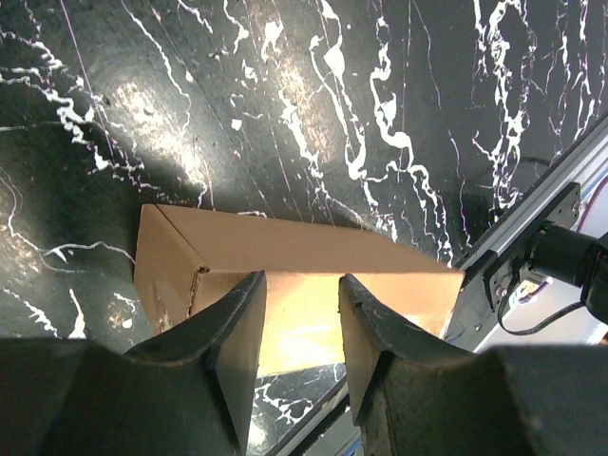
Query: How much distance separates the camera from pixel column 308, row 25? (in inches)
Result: 9 inches
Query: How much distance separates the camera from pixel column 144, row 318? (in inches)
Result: 9 inches
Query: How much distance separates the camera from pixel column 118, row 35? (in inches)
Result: 7 inches
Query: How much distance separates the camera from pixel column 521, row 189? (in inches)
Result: 17 inches
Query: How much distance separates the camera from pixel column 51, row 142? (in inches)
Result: 7 inches
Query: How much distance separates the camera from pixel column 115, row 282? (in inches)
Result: 8 inches
